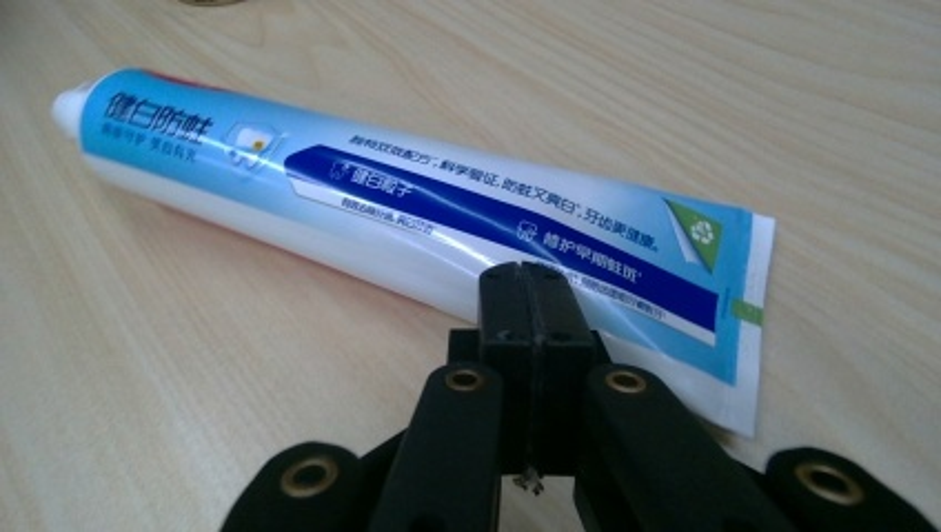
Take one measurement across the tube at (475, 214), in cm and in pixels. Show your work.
Actual size ≈ 18.7 cm
Opposite edges: (116, 72), (760, 328)
Size in pixels = √((760 − 116)² + (328 − 72)²) = 693 px
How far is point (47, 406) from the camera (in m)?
0.126
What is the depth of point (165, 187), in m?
0.131
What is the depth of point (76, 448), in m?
0.120
